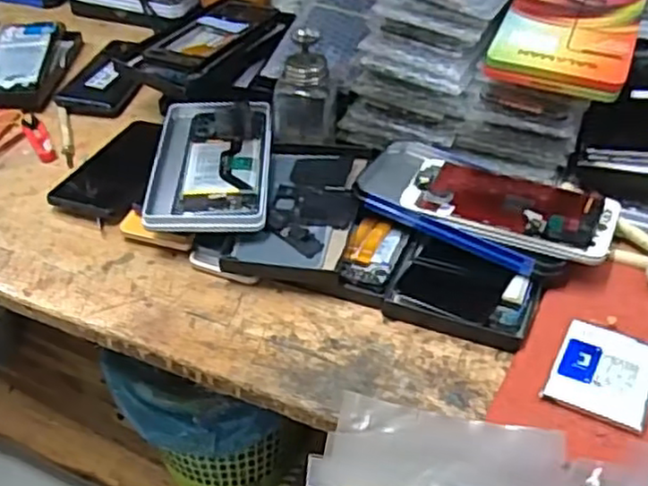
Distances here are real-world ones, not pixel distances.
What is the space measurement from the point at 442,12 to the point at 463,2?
0.056ft

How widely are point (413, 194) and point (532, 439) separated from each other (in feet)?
1.063

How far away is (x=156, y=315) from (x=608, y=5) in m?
0.449

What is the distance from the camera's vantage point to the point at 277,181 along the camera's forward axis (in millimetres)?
624

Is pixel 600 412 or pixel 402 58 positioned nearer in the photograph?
pixel 600 412

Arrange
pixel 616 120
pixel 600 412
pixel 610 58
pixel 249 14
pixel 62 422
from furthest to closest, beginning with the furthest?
1. pixel 62 422
2. pixel 249 14
3. pixel 616 120
4. pixel 610 58
5. pixel 600 412

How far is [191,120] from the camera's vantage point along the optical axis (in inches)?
26.33

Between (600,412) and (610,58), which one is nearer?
(600,412)

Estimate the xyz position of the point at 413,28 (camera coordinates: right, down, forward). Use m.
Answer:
(0.067, -0.170, 0.617)

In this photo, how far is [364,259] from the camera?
550mm

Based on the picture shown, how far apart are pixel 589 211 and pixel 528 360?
14.0cm

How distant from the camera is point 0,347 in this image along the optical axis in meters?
1.154

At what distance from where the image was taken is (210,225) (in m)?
0.550

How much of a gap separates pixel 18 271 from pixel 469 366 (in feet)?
1.220

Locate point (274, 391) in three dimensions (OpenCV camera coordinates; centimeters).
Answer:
(-3.6, 10.6, 47.0)

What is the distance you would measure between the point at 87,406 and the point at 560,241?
2.720ft

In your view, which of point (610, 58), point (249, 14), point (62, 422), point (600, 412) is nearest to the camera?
point (600, 412)

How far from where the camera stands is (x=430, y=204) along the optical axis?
1.860 feet

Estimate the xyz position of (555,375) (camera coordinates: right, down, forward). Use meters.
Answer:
(0.151, 0.092, 0.476)

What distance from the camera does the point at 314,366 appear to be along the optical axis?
48.9cm

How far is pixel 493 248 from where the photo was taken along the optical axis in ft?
1.791

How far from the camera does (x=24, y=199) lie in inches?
24.90

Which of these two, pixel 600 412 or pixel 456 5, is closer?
pixel 600 412
